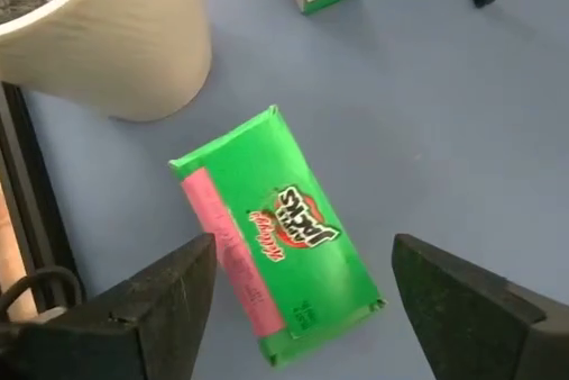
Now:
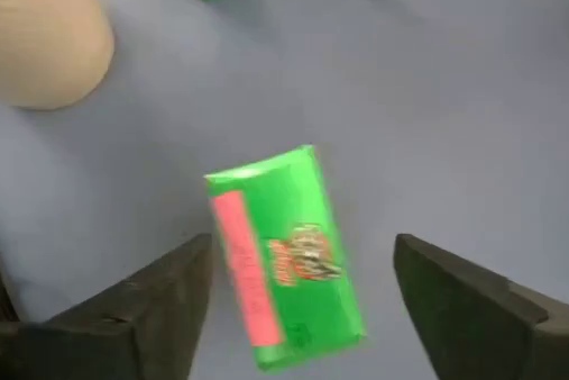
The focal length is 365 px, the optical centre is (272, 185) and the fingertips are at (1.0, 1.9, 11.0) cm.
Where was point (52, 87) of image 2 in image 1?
[147, 98]
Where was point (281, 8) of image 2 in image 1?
[387, 24]
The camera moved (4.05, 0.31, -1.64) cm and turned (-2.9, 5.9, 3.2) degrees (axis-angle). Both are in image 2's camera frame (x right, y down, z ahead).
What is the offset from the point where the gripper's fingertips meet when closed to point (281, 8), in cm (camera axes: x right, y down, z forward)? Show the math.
Same point in image 1: (387, 24)
Lens distortion: small
Corrected for the turn = (387, 24) rotated by (2.9, -5.9, -3.2) degrees = (340, 1)
Disparity in x = 340 − 281 = 59 px
Pixels from centre = 340 − 272 = 68 px
Depth = (focal length × move right − pixels from centre × move ahead) / disparity = (365 × 4.05 − 68 × (-1.64)) / 59 = (1478.25 − (-111.52)) / 59 = 1589.77 / 59 = 26.9 cm
Right of the camera = (x − centre x) × depth / focal length = (281 − 272) × 26.9 / 365 = 0.7 cm
Down from the camera = (y − centre y) × depth / focal length = (8 − 185) × 26.9 / 365 = -13.0 cm
From the fingertips = (right, down, depth) − fingertips = (0.7, -13.0, 26.9) − (1.0, 1.9, 11.0) = (-0.3, -14.9, 15.9) cm
Between the fingers? no
